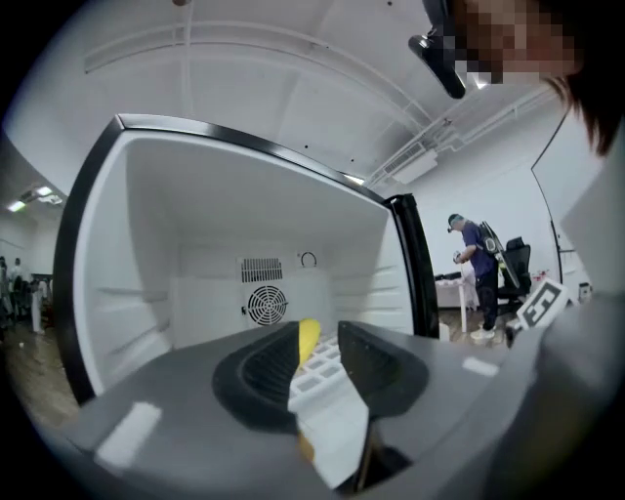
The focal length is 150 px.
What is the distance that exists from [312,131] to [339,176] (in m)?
2.509

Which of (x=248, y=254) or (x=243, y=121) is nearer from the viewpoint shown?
(x=248, y=254)

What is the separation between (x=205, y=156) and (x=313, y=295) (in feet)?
1.124

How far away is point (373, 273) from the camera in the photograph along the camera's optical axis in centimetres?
29.5

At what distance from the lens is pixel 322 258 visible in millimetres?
405

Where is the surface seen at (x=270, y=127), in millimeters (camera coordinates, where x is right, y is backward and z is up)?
(-682, -1769, 1786)

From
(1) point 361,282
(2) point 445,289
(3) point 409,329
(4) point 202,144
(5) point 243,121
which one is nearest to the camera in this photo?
(4) point 202,144

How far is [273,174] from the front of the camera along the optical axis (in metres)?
0.141

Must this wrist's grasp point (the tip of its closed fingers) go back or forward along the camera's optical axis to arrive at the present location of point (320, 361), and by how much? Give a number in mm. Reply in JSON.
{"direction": "forward", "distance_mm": 77}

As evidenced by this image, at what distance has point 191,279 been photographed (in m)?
0.214

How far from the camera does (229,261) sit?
0.264 meters

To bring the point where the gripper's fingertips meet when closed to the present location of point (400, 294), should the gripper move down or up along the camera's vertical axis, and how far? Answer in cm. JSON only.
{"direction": "down", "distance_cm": 3.5}

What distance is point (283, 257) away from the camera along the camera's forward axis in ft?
1.111

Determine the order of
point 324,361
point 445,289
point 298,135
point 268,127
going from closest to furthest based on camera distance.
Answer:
point 324,361, point 268,127, point 298,135, point 445,289

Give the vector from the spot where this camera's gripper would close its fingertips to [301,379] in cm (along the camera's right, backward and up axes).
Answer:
(-2.7, -3.9, -11.2)

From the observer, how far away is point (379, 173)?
9.871 feet

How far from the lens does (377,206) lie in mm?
256

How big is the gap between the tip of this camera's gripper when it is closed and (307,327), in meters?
0.154

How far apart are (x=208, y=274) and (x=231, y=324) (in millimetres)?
102

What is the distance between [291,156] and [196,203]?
0.126 metres

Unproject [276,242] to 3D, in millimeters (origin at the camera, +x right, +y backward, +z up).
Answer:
(-91, -334, 12)

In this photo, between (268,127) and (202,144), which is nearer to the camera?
(202,144)

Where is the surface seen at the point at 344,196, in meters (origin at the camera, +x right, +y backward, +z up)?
(0.041, -0.205, 0.075)

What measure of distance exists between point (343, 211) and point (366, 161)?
3306 millimetres

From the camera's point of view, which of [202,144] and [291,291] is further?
[291,291]

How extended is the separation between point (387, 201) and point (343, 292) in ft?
0.765

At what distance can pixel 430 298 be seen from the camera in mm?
225
